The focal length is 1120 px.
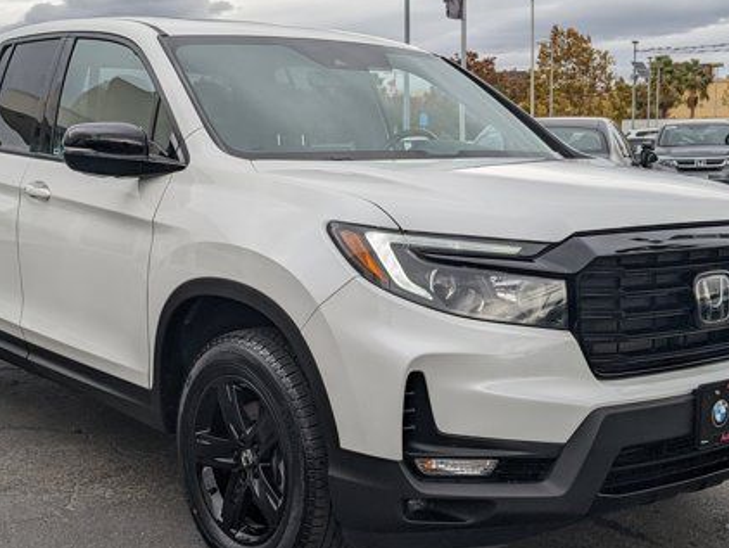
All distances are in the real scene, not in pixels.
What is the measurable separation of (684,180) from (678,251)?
2.61ft

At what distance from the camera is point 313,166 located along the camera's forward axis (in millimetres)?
3642

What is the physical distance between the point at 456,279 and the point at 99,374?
1.79 m

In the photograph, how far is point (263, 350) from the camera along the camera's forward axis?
3.37 m

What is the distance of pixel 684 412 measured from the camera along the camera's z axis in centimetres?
312

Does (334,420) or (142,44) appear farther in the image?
(142,44)

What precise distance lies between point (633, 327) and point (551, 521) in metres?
0.59

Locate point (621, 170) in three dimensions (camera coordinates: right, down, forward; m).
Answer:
(0.93, -0.37, 4.07)

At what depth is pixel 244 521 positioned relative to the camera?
3622 mm

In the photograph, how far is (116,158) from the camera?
3.79m

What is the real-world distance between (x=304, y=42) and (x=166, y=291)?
1395 mm

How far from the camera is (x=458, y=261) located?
9.84 ft

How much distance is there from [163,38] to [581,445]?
2294 millimetres

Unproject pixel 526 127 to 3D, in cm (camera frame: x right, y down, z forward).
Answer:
(71, -64, 493)

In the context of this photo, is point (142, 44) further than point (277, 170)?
Yes

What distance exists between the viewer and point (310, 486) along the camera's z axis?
3.22 m

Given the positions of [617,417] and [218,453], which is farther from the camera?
[218,453]

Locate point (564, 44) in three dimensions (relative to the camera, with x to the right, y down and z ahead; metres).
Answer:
(11.67, -13.44, 66.17)

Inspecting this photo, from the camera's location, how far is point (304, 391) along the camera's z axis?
3.25 m

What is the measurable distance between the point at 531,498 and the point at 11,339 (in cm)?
276

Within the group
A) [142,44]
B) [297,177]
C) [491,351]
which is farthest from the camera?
[142,44]

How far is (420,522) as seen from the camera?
3036mm

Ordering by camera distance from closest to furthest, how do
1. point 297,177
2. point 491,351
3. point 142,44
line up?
point 491,351 → point 297,177 → point 142,44
